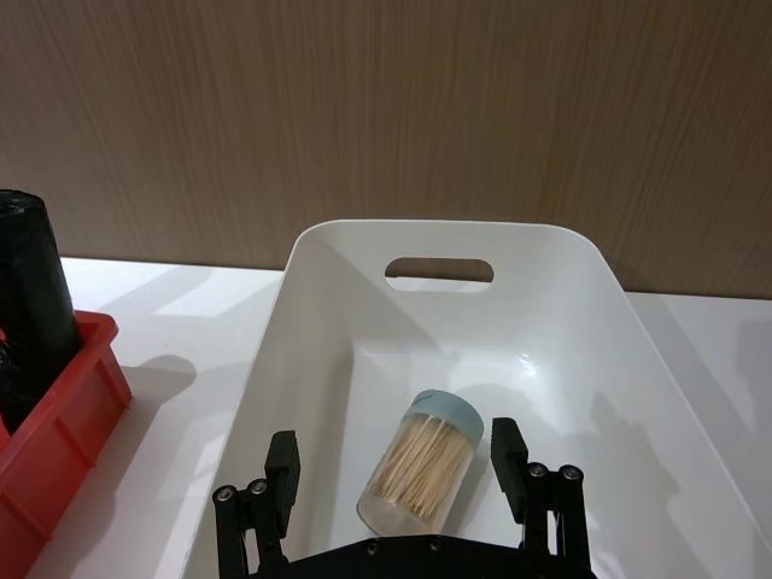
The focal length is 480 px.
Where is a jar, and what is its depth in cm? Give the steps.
Location: (423, 477)
Edges: (386, 450), (459, 486)
Span in the image = sqrt((459 - 386)^2 + (486 - 450)^2) = 81 px
Actual span: about 4.6 cm
Distance from the camera = focal length * actual span / span in the image = 480 * 4.6 / 81 = 27.3 cm
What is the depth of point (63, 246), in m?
0.497
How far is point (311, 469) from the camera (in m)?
0.306
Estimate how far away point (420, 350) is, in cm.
38.2
